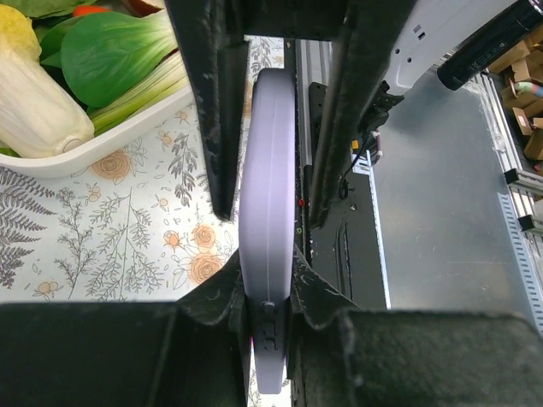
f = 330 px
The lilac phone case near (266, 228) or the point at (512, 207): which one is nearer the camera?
the lilac phone case near (266, 228)
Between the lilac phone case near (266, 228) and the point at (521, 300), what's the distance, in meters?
~0.722m
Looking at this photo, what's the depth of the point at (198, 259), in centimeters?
~39.8cm
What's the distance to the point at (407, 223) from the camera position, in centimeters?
~55.9cm
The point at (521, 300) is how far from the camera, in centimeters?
~60.2cm
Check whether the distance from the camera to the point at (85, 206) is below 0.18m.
no
